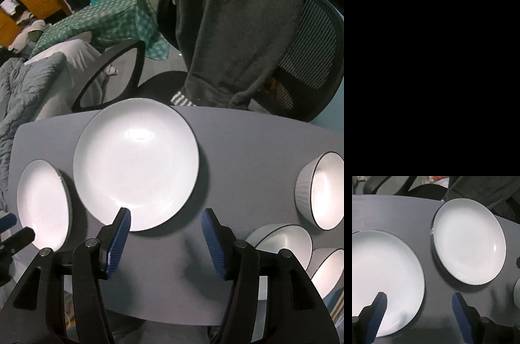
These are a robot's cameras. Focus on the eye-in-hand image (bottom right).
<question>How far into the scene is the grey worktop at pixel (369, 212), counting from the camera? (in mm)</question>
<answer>Approximately 215 millimeters</answer>
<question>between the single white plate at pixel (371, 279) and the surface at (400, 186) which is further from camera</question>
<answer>The surface at (400, 186)</answer>
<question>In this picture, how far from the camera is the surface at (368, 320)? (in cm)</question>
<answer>Approximately 7 centimeters</answer>
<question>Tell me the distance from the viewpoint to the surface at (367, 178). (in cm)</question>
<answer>Approximately 86 centimeters</answer>
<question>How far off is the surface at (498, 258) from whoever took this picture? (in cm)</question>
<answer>Approximately 26 centimeters</answer>
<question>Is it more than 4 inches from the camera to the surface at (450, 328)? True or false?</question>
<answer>True</answer>
